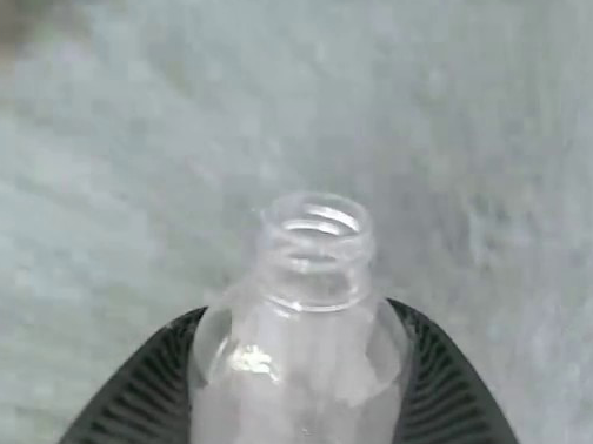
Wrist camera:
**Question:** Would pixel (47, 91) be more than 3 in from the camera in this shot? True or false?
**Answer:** true

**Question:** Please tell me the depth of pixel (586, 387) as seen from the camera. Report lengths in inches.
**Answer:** 8.8 in

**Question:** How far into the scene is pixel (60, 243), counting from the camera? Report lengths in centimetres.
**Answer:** 18.7 cm

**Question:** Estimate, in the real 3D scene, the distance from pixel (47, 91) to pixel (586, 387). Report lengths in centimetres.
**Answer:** 24.1 cm

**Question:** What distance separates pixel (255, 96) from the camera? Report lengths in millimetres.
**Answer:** 187 mm

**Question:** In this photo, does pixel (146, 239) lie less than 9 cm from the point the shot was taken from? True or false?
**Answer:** false

